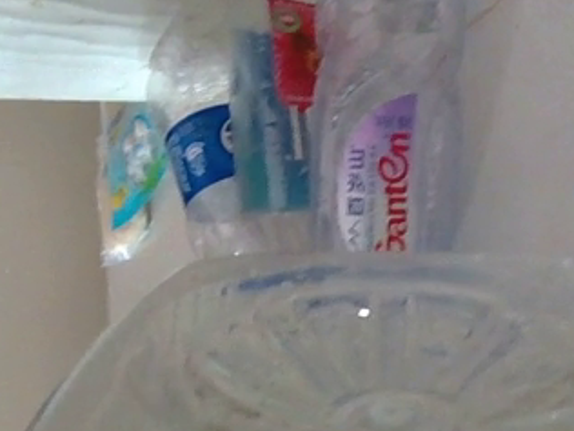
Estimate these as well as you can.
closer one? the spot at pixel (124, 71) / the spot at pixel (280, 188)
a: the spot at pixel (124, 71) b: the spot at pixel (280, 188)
b
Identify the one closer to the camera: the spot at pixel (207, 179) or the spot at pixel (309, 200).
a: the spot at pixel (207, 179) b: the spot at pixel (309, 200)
b
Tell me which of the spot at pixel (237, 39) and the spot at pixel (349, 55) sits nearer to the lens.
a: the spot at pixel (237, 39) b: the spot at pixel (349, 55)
b
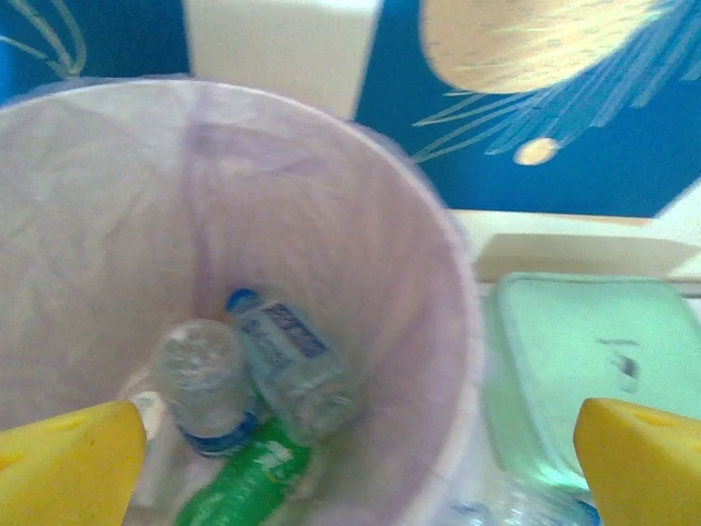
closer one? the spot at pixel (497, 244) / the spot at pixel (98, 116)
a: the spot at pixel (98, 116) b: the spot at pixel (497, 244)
a
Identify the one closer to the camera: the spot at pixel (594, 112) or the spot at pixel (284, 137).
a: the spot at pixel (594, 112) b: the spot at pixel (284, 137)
b
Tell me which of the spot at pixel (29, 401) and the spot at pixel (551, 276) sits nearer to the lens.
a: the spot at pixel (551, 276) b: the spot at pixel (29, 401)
b
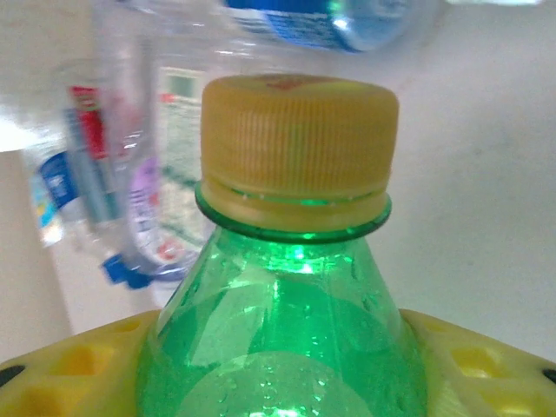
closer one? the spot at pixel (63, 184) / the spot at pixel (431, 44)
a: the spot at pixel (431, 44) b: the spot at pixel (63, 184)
a
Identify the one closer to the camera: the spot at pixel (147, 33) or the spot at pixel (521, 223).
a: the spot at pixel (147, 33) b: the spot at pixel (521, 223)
b
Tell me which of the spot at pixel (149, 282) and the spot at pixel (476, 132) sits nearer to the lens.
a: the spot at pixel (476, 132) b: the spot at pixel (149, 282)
a
